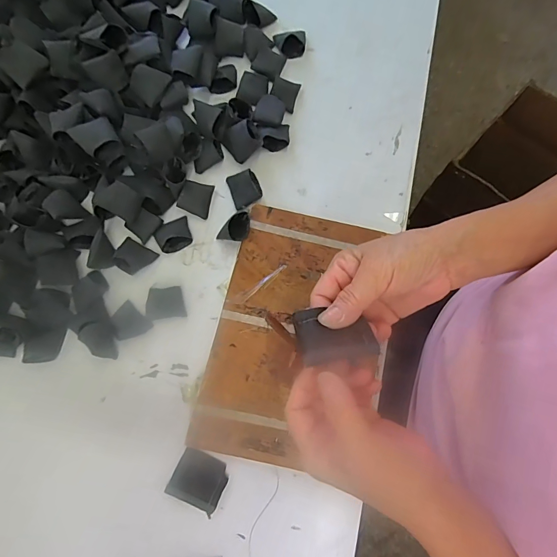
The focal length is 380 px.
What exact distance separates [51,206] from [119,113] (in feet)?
0.427

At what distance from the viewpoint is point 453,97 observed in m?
1.366

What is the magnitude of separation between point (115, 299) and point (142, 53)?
28.8 centimetres

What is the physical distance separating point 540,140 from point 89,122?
3.162 feet

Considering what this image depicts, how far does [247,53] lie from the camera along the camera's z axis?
517 mm

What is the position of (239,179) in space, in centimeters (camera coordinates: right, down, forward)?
(-4.4, -11.9, 46.8)

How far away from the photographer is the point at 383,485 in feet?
0.720

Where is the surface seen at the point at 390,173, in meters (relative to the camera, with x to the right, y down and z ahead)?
(0.144, -0.133, 0.470)

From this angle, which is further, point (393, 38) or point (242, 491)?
point (393, 38)

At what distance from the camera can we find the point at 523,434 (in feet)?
0.779

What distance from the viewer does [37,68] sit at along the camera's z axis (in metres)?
0.459

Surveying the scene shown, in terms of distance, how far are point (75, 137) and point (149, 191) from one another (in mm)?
86

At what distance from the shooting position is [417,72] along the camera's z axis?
508mm

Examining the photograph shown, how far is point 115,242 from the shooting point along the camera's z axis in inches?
18.36

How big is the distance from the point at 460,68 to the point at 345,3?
1.119m

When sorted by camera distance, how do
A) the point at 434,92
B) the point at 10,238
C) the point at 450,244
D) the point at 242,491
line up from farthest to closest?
1. the point at 434,92
2. the point at 10,238
3. the point at 242,491
4. the point at 450,244

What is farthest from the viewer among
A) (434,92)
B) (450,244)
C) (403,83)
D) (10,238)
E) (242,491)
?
(434,92)

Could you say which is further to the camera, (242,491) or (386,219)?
(386,219)

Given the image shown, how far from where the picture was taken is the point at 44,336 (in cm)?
43.7

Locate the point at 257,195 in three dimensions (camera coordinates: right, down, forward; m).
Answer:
(-0.022, -0.098, 0.459)

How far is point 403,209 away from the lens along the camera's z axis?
17.95 inches

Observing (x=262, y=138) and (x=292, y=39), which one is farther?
(x=292, y=39)

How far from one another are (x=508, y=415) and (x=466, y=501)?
0.227 ft
